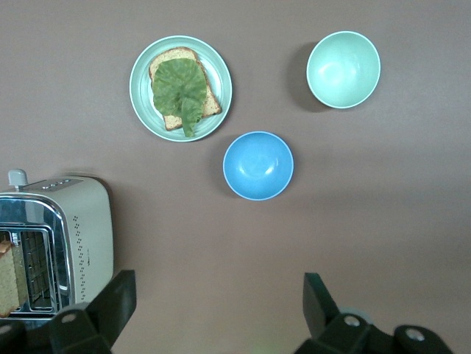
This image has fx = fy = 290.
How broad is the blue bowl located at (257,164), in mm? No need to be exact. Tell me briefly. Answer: About 136 mm, judging by the image.
